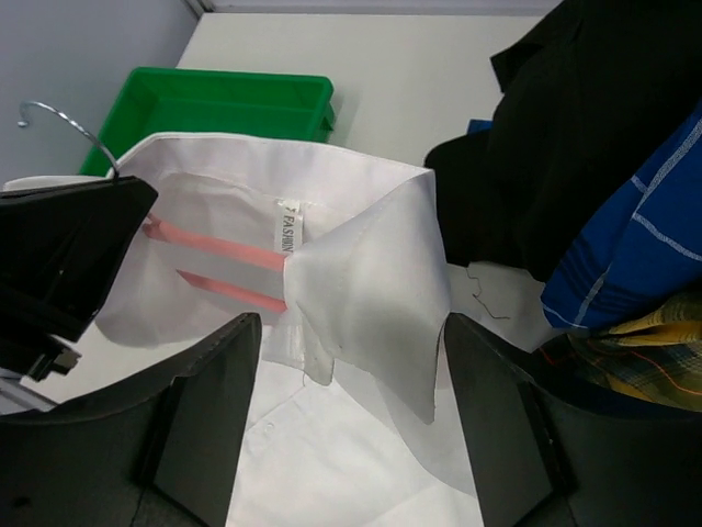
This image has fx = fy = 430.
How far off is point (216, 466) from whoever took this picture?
That's 10.7 centimeters.
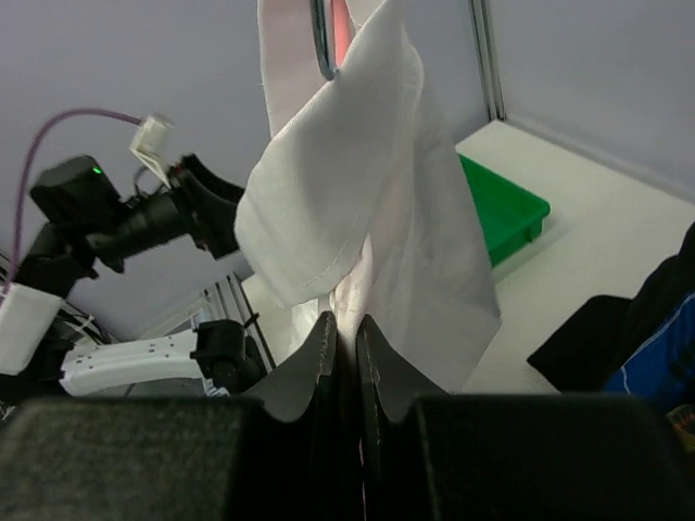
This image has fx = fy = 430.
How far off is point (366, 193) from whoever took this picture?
That's 12.9 centimeters.
